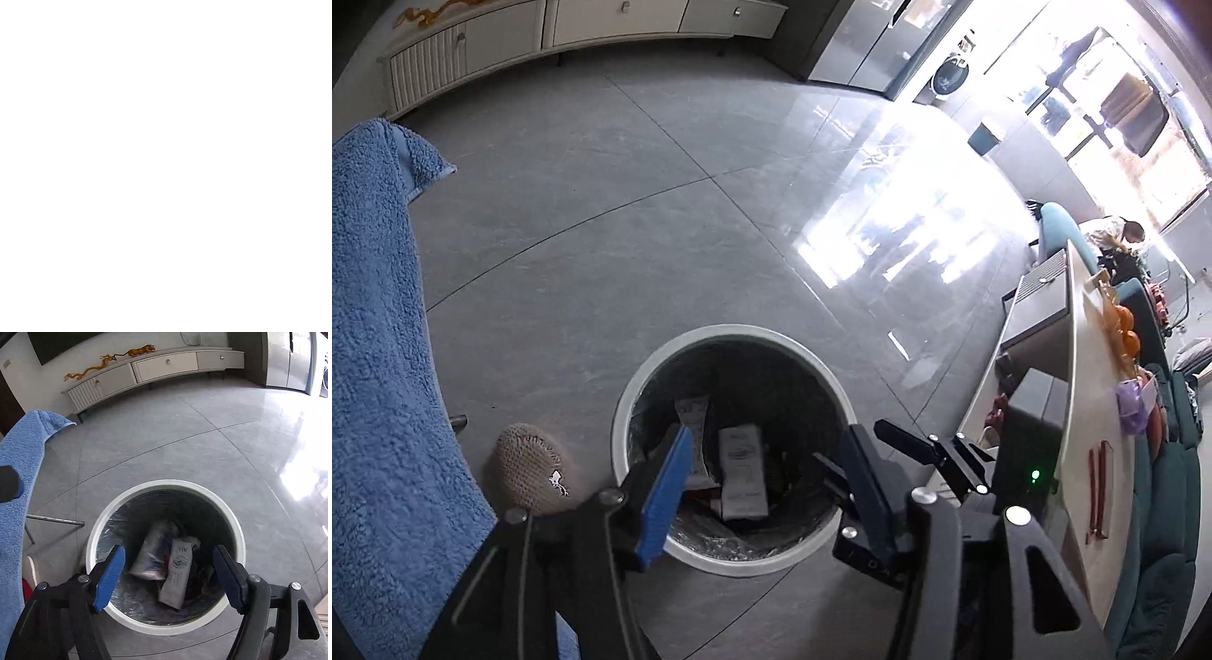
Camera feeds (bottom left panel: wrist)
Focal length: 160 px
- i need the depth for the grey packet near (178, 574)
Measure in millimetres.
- Around 272 mm
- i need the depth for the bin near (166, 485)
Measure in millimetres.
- Around 270 mm
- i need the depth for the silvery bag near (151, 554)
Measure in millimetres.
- Around 299 mm
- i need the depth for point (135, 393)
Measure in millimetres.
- Around 1303 mm
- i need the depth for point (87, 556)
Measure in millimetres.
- Around 222 mm
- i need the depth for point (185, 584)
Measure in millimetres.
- Around 259 mm
